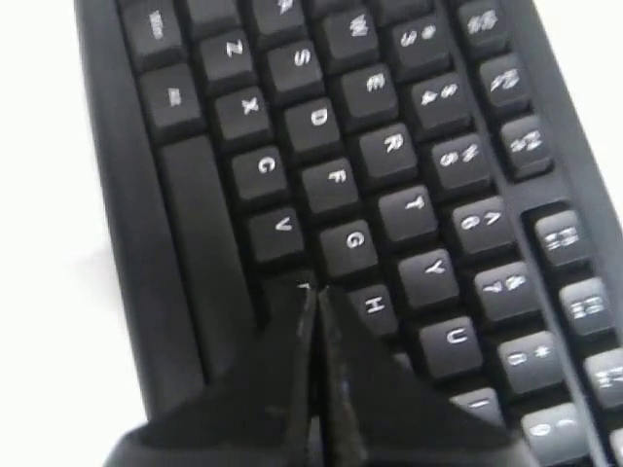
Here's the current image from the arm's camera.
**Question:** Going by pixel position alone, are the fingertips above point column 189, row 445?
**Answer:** Yes

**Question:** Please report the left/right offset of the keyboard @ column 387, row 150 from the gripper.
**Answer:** 21 millimeters to the right

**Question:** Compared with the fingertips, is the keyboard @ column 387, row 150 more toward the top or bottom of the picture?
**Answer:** Top

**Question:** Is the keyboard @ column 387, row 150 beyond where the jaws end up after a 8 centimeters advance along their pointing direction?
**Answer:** No

